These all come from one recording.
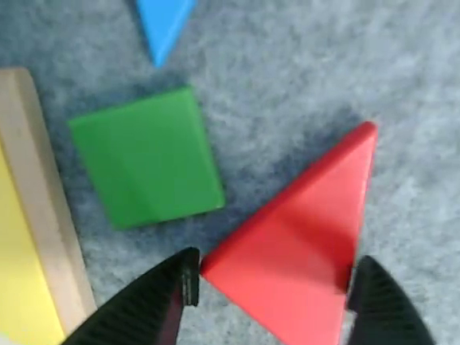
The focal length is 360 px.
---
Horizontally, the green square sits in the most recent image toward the left.
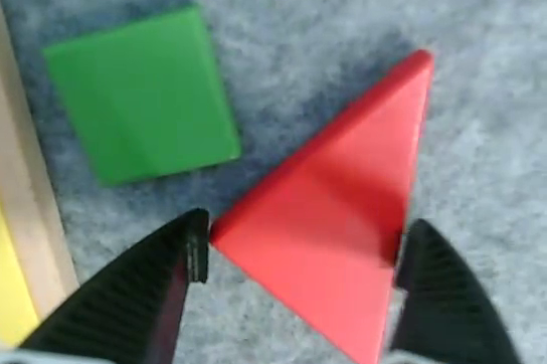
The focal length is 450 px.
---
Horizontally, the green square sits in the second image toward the left.
